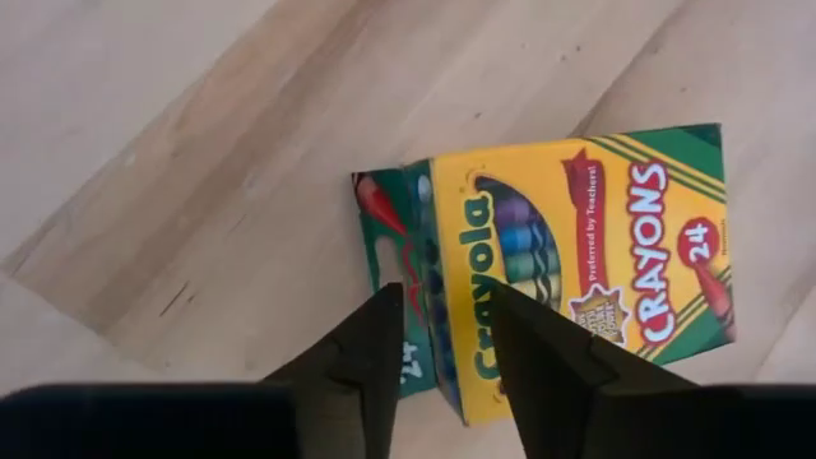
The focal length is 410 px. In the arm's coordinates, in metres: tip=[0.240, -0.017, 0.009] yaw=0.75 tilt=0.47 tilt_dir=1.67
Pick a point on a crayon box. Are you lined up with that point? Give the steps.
Crayon box: pixel (576, 218)
Spot straight below the gripper: (449, 305)
Offset right in the picture ≈ 0.030 m
Offset up in the picture ≈ 0.022 m
Picture right, in the arm's axes = (cos(yaw), sin(yaw)) = (cos(0.75), sin(0.75)) = (0.732, 0.682)
Picture up, in the arm's axes = (-sin(yaw), cos(yaw)) = (-0.682, 0.732)
Move = offset right · picture right + offset up · picture up = 0.030 · (0.732, 0.682) + 0.022 · (-0.682, 0.732) = (0.007, 0.037) m
Target = tip + move = (0.240, -0.017) + (0.007, 0.037) = (0.247, 0.020) m
Length of the move = √(0.007² + 0.037²) = 0.038 m
Lined up (within 0.02 m)? 0.038 ≥ 0.02, so no
